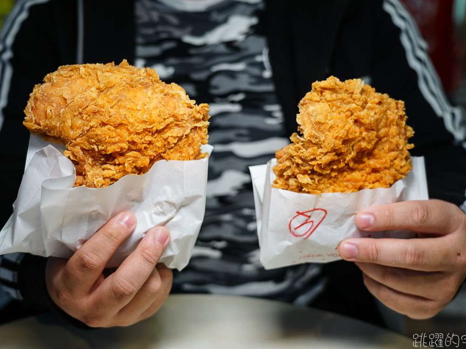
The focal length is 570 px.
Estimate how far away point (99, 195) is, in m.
0.391
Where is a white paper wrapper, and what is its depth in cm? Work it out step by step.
Pixel: (91, 208)
Edge pixels: (13, 210), (204, 203)
Size in the image = sqrt((204 - 13)^2 + (210 - 203)^2) = 191 px
Real size ≈ 13.5 cm
Distance from the camera = focal length * real size / size in the image = 570 * 13.5 / 191 = 40.3 cm
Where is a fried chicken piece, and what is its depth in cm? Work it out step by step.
Pixel: (115, 120)
Edge pixels: (26, 107), (206, 132)
Size in the image = sqrt((206 - 26)^2 + (132 - 107)^2) = 182 px
Real size ≈ 13.0 cm
Distance from the camera = focal length * real size / size in the image = 570 * 13.0 / 182 = 40.7 cm
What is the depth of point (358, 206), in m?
0.422
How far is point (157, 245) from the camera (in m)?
0.405
